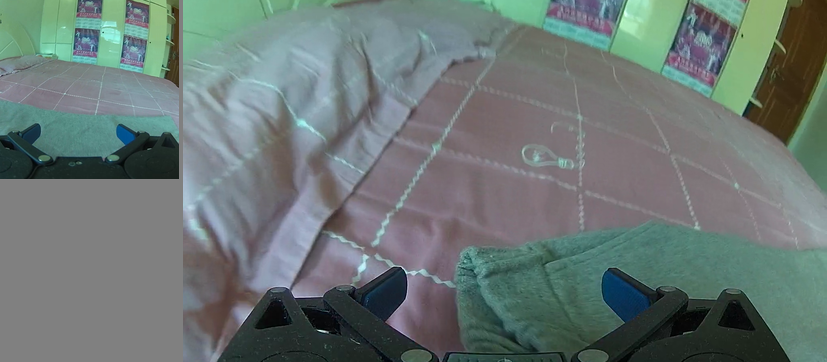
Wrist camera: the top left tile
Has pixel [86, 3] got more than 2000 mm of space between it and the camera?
No.

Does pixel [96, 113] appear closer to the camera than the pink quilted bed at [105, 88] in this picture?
Yes.

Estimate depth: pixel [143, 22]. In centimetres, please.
Approx. 144.7 cm.

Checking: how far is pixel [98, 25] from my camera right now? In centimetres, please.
Approx. 156.7 cm.

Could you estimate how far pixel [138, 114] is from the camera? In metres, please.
Approx. 0.420 m.

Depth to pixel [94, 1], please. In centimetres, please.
Approx. 141.4 cm.

